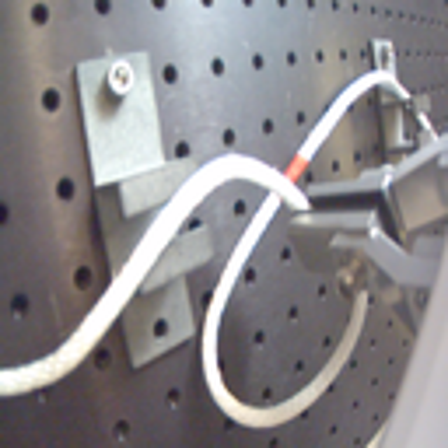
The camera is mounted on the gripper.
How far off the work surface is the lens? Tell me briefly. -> The lens's height over the work surface is 5.2 inches.
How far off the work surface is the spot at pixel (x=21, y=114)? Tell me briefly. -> The spot at pixel (x=21, y=114) is 0.0 inches above the work surface.
